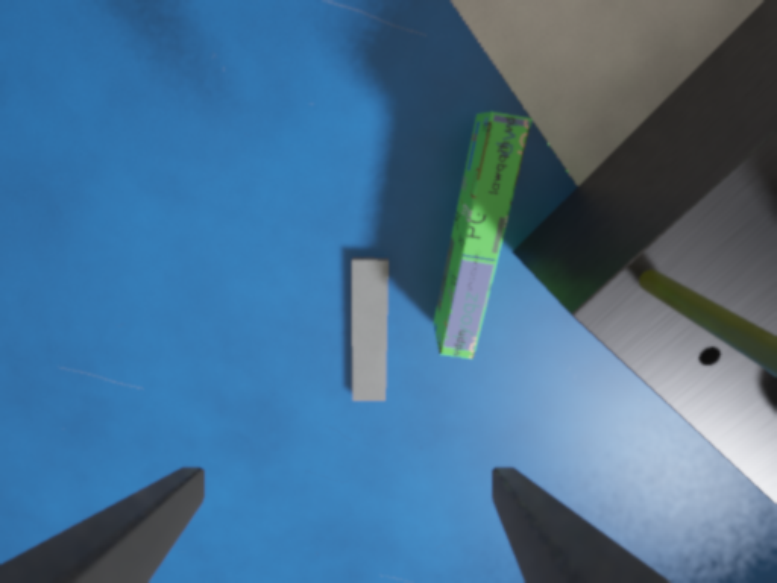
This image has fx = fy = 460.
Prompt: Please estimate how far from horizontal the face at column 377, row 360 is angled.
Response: 1 degree

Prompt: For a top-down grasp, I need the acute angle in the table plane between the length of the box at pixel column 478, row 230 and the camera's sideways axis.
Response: 81 degrees

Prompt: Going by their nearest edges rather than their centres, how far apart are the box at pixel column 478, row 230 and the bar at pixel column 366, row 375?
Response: 2.1 cm

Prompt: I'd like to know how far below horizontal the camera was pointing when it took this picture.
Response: 70 degrees

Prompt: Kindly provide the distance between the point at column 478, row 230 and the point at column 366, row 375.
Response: 9.2 cm

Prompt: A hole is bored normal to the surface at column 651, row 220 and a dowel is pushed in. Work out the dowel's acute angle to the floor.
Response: 0 degrees

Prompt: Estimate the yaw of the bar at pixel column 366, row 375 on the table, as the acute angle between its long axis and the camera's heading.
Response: 0 degrees

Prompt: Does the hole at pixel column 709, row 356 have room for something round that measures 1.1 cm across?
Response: no

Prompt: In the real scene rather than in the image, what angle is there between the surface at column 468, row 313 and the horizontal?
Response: 0 degrees

